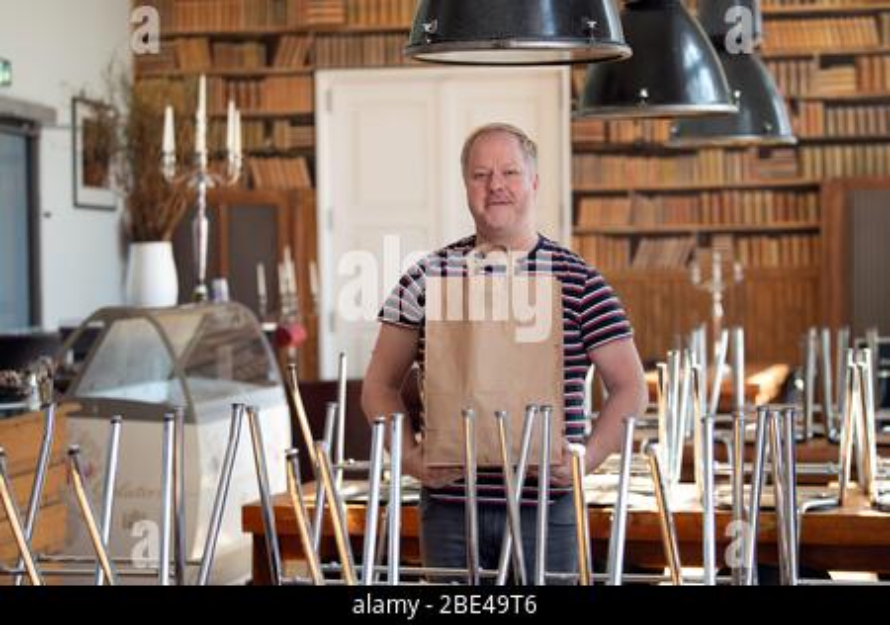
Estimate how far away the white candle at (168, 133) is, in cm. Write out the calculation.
Endpoints: (168, 104), (168, 155)
Actual span ≈ 19.1 cm
Span in the image = 155 − 104 = 51 px
Focal length ≈ 1760 px
Distance = focal length × actual span ÷ span in the image = 1760 × 19.1 ÷ 51 = 659.1 cm
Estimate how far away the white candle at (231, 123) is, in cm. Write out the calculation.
Endpoints: (232, 99), (232, 154)
Actual span ≈ 20.9 cm
Span in the image = 154 − 99 = 55 px
Distance = focal length × actual span ÷ span in the image = 1760 × 20.9 ÷ 55 = 668.8 cm
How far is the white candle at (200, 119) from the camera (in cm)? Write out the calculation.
Endpoints: (201, 74), (200, 155)
Actual span ≈ 30.2 cm
Span in the image = √((201 − 200)² + (155 − 74)²) = 81 px
Distance = focal length × actual span ÷ span in the image = 1760 × 30.2 ÷ 81 = 656.2 cm
